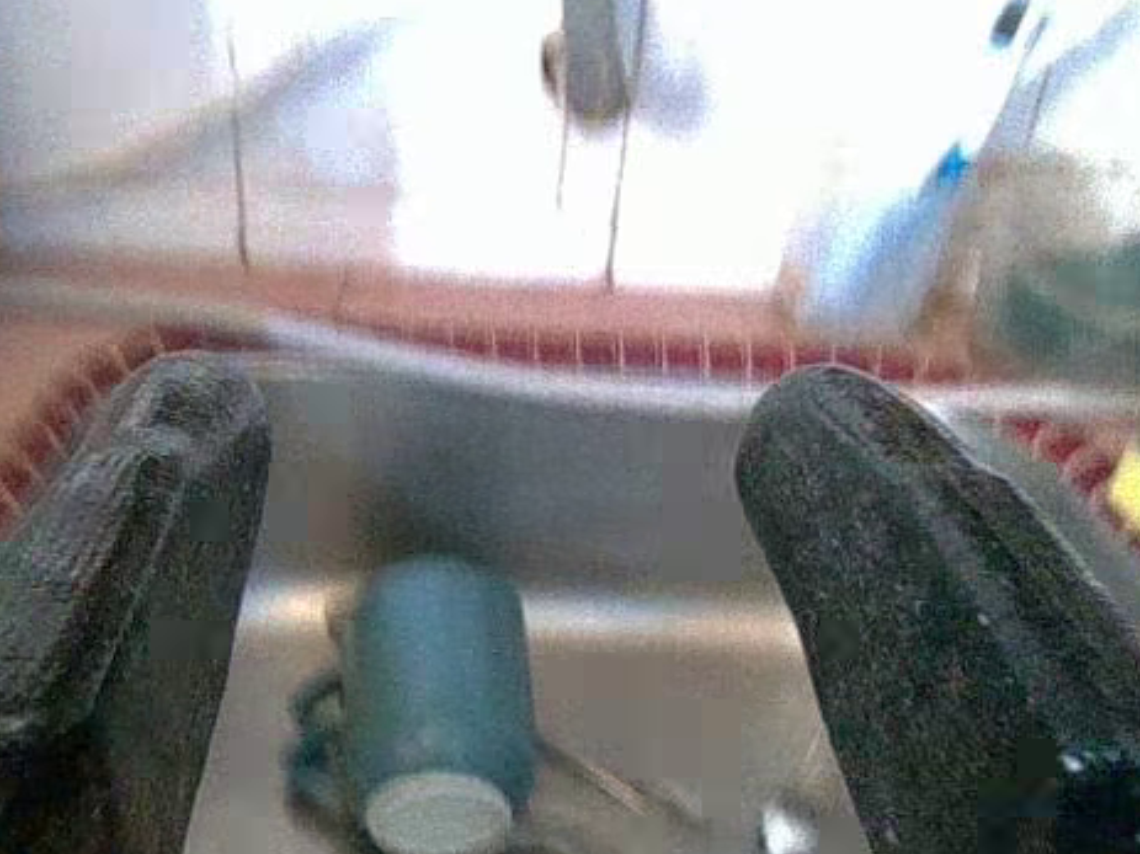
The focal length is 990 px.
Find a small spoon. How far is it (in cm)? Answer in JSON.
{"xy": [776, 840], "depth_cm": 39.9}
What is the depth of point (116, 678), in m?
0.061
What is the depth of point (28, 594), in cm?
6.3
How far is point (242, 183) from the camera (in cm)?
49.0
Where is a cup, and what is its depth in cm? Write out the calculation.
Location: (434, 705)
Endpoints: (364, 827), (513, 590)
Apparent size = √((513 - 364)² + (827 - 590)²) = 280 px
Physical size ≈ 11.3 cm
Depth = focal length · physical size / apparent size = 990 · 11.3 / 280 = 40.0 cm
